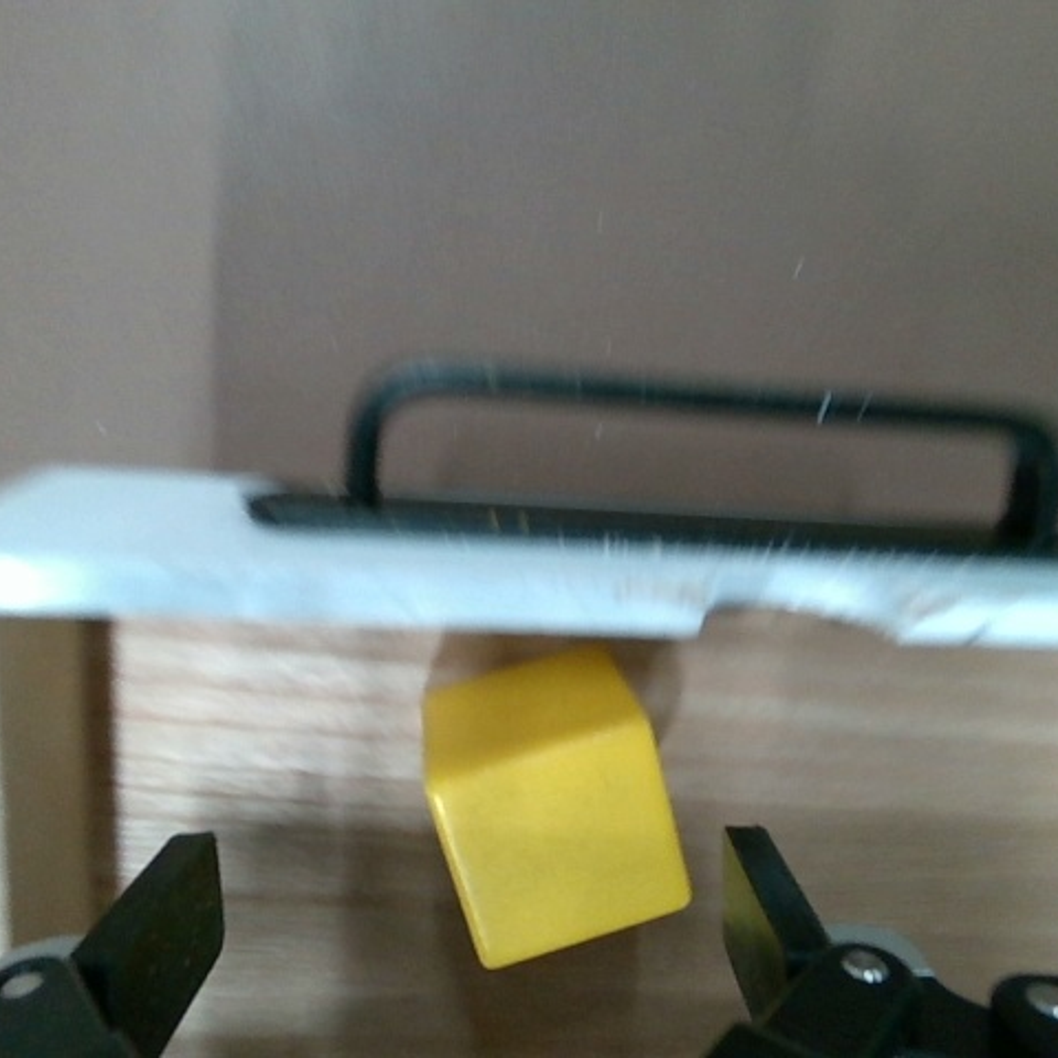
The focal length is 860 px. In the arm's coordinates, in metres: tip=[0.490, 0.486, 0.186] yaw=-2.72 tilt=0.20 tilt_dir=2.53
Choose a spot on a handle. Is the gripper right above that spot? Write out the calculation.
Handle: at (1030, 519)
Where the gripper would land: (469, 812)
Offset right in the image ≈ 0.129 m
Offset up in the image ≈ 0.052 m
Image right, in the arm's axes = (cos(yaw), sin(yaw)) = (cos(-2.72), sin(-2.72)) = (-0.912, -0.409)
Image up, in the arm's axes = (-sin(yaw), cos(yaw)) = (0.409, -0.912)
Move = offset right × image right + offset up × image up = 0.129 × (-0.912, -0.409) + 0.052 × (0.409, -0.912) = (-0.096, -0.100) m
Target = tip + move = (0.490, 0.486) + (-0.096, -0.100) = (0.394, 0.386) m
Distance to move = √((-0.096)² + (-0.100)²) = 0.139 m
Lined up (within 0.02 m)? 0.139 ≥ 0.02, so no
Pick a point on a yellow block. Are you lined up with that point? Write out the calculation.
Yellow block: at (545, 783)
Where the gripper would land: (469, 812)
Offset right in the image ≈ 0.015 m
Offset up in the image ≈ 0.005 m
Image right, in the arm's axes = (cos(yaw), sin(yaw)) = (cos(-2.72), sin(-2.72)) = (-0.912, -0.409)
Image up, in the arm's axes = (-sin(yaw), cos(yaw)) = (0.409, -0.912)
Move = offset right × image right + offset up × image up = 0.015 × (-0.912, -0.409) + 0.005 × (0.409, -0.912) = (-0.012, -0.011) m
Target = tip + move = (0.490, 0.486) + (-0.012, -0.011) = (0.478, 0.475) m
Distance to move = √((-0.012)² + (-0.011)²) = 0.016 m
Lined up (within 0.02 m)? 0.016 < 0.02, so yes
